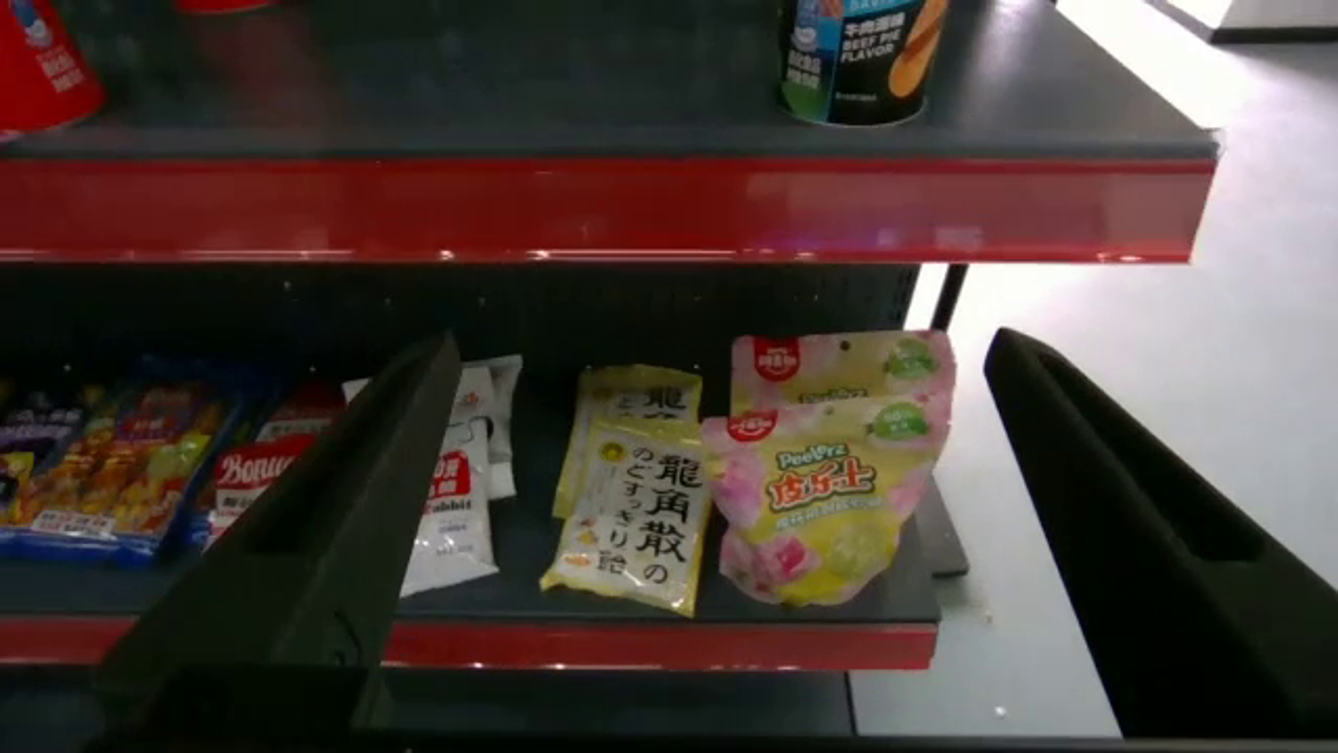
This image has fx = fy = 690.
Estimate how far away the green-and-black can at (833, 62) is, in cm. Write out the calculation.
Actual span ≈ 5.7 cm
Edge pixels: (780, 62), (931, 62)
Span in the image = 931 - 780 = 151 px
Distance = focal length * actual span / span in the image = 690 * 5.7 / 151 = 26.0 cm
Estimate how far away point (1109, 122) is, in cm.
27.3
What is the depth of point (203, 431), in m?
0.683
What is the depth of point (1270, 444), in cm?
138.4
